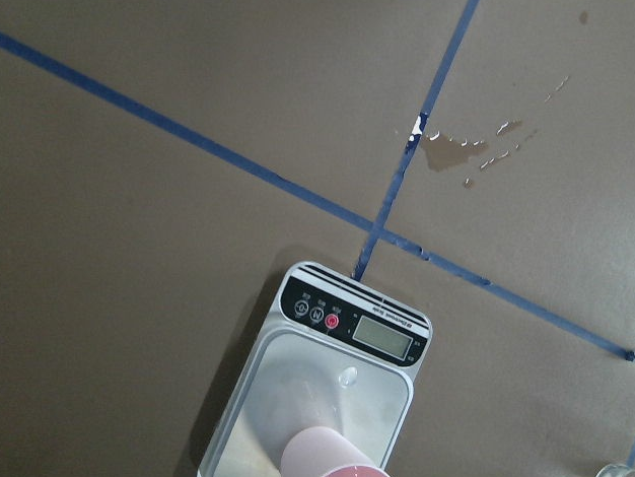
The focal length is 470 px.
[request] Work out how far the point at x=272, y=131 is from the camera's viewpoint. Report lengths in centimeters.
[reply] 39.9 centimeters or so.
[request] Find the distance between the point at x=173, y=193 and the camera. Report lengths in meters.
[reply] About 0.381 meters from the camera.
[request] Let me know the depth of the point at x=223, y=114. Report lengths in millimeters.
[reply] About 388 millimeters.
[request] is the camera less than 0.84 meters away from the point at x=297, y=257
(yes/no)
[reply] yes
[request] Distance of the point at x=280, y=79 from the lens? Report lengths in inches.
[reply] It's roughly 15.7 inches from the lens.
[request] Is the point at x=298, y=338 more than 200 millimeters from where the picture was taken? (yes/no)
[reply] yes
